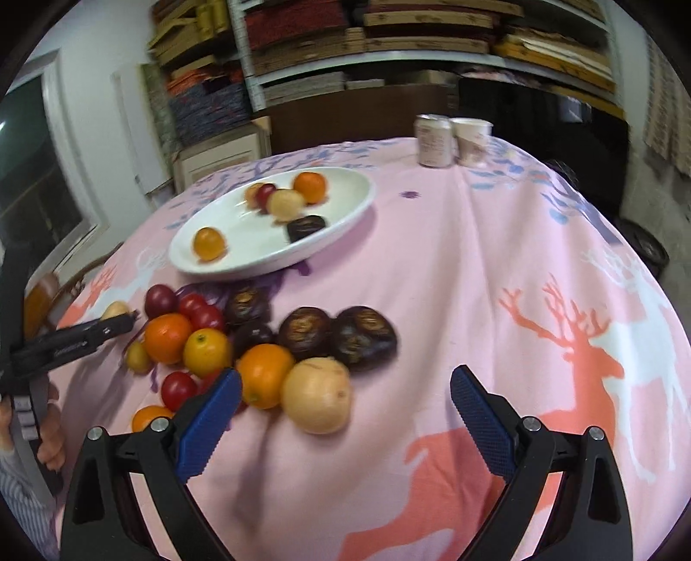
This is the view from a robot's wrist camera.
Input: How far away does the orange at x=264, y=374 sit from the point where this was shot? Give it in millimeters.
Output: About 134 millimeters.
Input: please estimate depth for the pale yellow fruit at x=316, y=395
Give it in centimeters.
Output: Looks like 12.1 centimeters.
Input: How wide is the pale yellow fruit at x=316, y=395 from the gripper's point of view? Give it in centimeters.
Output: Probably around 3.7 centimeters.
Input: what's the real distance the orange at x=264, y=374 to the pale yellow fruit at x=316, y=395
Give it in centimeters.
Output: Somewhere around 3.3 centimeters.
